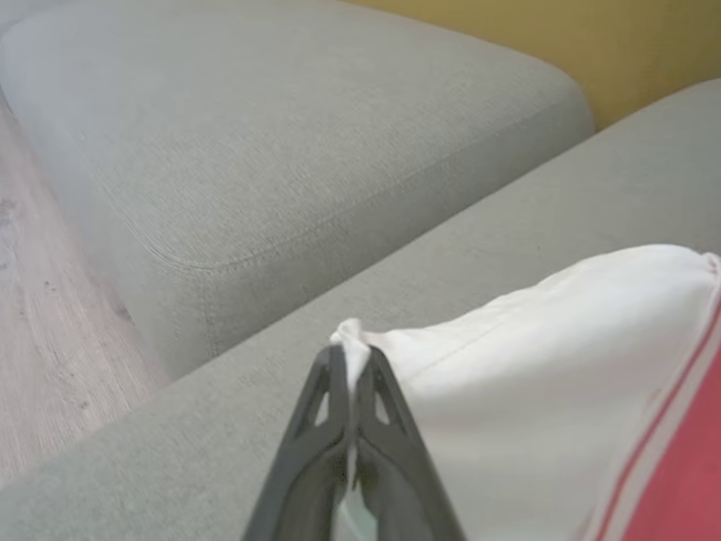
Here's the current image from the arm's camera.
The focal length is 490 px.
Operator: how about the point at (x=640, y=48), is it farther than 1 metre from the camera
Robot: nope
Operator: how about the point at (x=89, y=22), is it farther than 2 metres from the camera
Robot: nope
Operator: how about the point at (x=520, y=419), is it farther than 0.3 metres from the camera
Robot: nope
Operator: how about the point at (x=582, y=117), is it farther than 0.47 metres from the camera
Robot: yep
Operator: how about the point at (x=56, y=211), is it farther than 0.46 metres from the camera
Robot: yep
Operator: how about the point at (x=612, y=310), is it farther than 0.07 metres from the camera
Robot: yep
